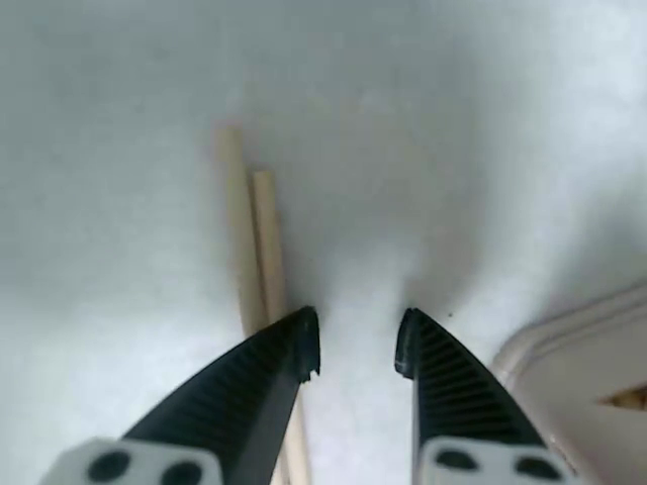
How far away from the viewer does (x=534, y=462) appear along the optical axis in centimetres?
7.5

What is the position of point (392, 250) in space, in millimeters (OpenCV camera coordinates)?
(15, 2, 116)

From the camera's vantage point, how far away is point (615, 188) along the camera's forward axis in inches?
4.54

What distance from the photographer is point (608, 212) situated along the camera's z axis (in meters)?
0.117

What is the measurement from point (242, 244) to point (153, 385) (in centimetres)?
4.8

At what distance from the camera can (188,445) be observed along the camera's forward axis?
0.263 feet

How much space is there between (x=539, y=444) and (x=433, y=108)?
7.2 cm

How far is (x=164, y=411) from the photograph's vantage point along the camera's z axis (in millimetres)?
87

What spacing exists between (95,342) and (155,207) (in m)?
0.040

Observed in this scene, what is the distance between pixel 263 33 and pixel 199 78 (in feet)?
0.055

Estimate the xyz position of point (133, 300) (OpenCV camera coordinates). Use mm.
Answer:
(-50, 15, 116)

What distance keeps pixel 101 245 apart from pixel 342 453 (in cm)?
8.8

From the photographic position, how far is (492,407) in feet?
0.292

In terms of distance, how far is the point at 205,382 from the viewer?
3.76 inches

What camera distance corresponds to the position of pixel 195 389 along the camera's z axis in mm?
93

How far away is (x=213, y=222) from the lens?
111 mm

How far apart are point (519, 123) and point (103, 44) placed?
0.310ft

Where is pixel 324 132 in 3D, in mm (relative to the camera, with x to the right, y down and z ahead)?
(-2, -26, 106)
